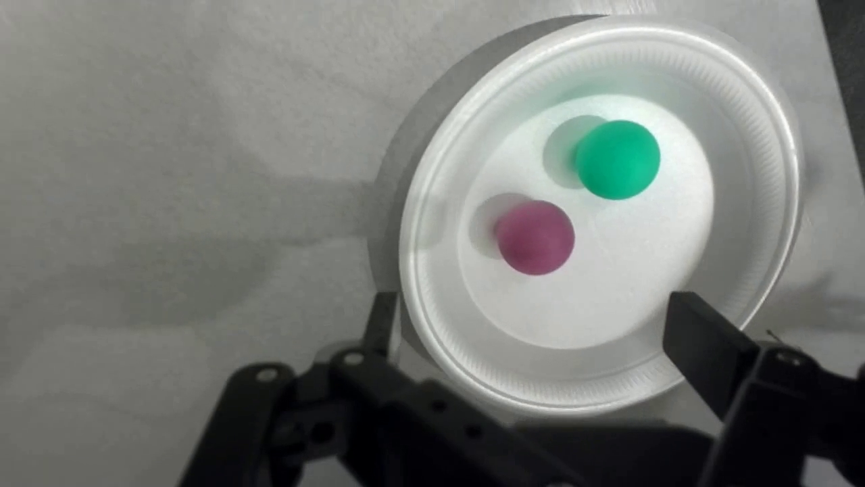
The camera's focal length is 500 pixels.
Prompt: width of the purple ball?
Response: 0.038 meters

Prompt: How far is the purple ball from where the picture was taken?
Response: 0.246 meters

